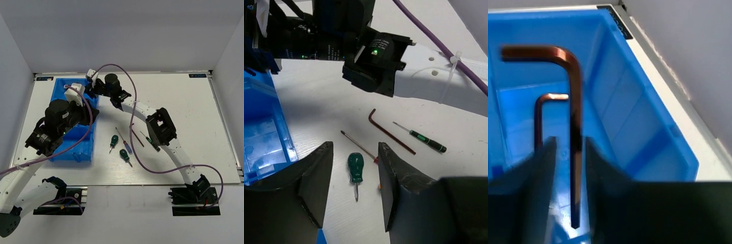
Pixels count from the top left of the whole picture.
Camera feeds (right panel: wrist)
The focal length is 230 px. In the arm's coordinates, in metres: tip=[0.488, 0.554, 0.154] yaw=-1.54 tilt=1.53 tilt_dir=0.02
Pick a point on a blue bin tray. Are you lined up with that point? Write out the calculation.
Blue bin tray: at (650, 142)
Going straight down, the gripper lands at: (569, 142)
Error right in the image ≈ 0.082 m
Error up in the image ≈ 0.033 m
Image right, in the arm's axes = (cos(yaw), sin(yaw)) = (cos(-1.54), sin(-1.54)) = (0.031, -1.000)
Image up, in the arm's axes = (-sin(yaw), cos(yaw)) = (1.000, 0.031)
Move = error right × image right + error up × image up = 0.082 × (0.031, -1.000) + 0.033 × (1.000, 0.031) = (0.036, -0.081) m
New position = tip + move = (0.488, 0.554) + (0.036, -0.081) = (0.524, 0.473) m
Length of the move = √(0.036² + (-0.081)²) = 0.089 m
Lined up (within 0.02 m)? 0.089 ≥ 0.02, so no
